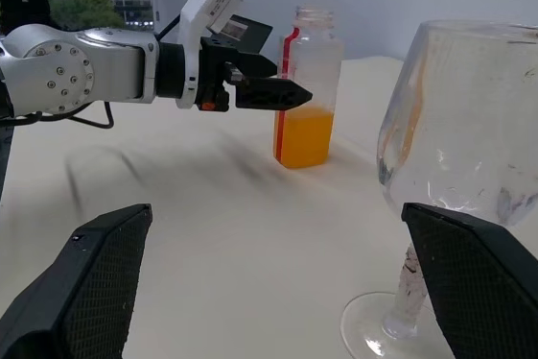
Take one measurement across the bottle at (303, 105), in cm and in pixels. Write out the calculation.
Physical span ≈ 15.9 cm
Endpoints: (294, 167), (318, 9)
Span in pixels = √((318 − 294)² + (167 − 9)²) = 160 px
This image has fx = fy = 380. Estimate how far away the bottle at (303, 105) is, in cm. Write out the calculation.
Depth = focal length × physical span ÷ span in pixels = 380 × 15.9 ÷ 160 = 37.8 cm
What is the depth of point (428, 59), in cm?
14.7
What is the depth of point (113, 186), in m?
0.37
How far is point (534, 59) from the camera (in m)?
0.13
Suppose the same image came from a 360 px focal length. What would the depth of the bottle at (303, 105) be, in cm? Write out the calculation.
Depth = focal length × physical span ÷ span in pixels = 360 × 15.9 ÷ 160 = 35.8 cm
